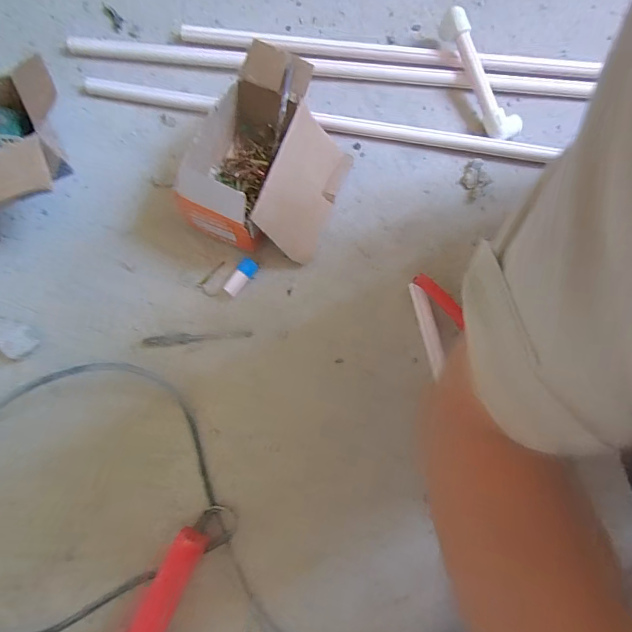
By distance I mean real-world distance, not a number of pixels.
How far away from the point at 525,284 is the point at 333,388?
1.132 ft

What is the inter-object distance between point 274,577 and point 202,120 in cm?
60.4

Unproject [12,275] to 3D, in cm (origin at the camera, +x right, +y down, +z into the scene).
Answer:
(-40.1, -5.3, 52.7)

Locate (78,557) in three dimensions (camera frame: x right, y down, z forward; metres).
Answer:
(-0.272, 0.277, 0.459)

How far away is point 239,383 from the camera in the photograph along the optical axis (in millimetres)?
501

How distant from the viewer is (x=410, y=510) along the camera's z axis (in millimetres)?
459

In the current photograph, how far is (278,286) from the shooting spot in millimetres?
526

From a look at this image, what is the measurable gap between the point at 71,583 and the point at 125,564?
0.06 m

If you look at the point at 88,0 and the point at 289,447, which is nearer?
the point at 289,447

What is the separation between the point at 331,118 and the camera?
0.56 metres

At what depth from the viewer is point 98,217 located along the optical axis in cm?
55.0

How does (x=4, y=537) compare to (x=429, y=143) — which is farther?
(x=429, y=143)

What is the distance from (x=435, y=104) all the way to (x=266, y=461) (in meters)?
0.55

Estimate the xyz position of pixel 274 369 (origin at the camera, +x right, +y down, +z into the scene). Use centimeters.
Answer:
(-5.2, 6.8, 50.6)

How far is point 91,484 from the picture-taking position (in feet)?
1.55

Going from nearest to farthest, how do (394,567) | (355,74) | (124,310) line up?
(394,567), (124,310), (355,74)

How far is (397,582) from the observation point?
455 millimetres

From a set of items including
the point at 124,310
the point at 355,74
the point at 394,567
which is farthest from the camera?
the point at 355,74

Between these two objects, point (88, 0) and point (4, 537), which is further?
point (88, 0)

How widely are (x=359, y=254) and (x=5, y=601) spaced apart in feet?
1.89

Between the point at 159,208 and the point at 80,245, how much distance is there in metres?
0.12

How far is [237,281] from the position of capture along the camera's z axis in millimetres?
515

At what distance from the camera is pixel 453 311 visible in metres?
0.49
